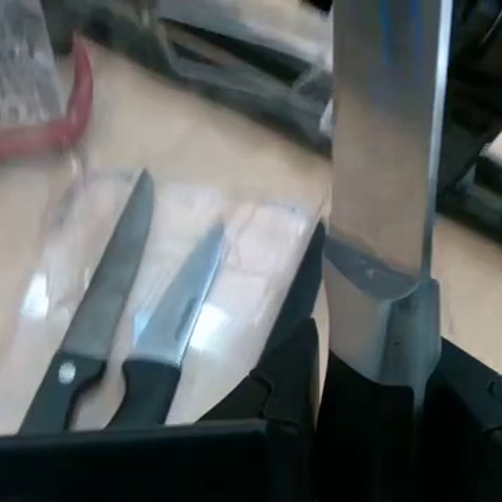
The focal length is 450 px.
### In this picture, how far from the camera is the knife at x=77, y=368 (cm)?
18.1 centimetres

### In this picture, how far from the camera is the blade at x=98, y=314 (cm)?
20.0 centimetres

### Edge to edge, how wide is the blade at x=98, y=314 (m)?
0.018 metres

